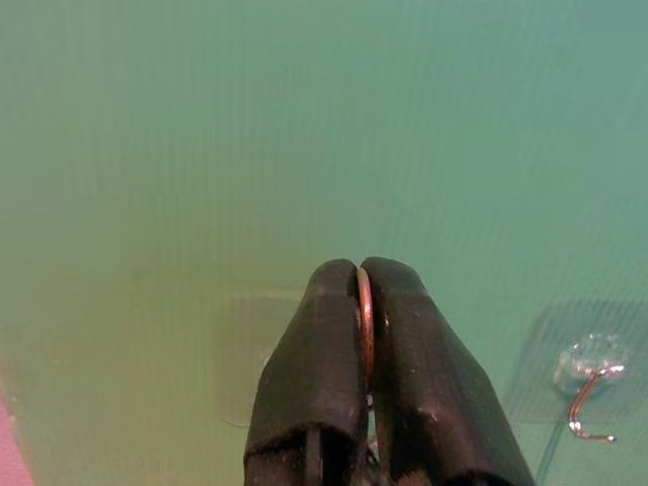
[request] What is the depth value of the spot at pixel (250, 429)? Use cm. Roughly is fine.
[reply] 6 centimeters.
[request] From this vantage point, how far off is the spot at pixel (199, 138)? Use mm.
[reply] 97 millimeters.
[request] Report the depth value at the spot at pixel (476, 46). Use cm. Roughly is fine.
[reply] 9 centimeters.
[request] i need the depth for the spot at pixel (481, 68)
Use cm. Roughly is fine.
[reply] 9 centimeters.
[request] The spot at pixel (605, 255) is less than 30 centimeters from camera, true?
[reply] Yep.
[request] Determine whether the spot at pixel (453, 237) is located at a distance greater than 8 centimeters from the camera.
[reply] Yep.
